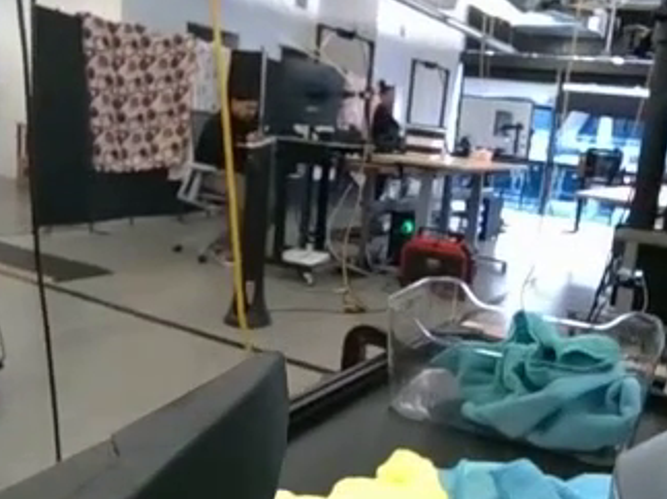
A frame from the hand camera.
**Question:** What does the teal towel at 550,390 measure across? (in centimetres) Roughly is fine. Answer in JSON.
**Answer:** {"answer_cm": 11}

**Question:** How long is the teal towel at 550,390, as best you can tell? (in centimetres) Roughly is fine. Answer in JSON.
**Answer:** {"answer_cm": 19}

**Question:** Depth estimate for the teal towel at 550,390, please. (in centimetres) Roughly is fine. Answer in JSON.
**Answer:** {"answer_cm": 61}

